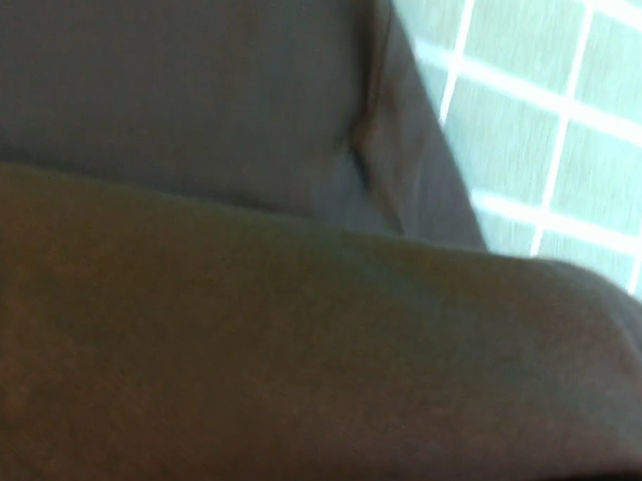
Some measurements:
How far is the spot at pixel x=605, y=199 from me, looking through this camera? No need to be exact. 23 cm.
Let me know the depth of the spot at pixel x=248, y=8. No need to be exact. 18 cm.
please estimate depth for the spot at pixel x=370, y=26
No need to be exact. 20 cm.
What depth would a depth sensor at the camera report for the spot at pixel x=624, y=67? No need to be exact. 23 cm.
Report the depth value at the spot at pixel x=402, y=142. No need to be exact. 20 cm.
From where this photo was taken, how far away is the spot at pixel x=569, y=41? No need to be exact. 22 cm.
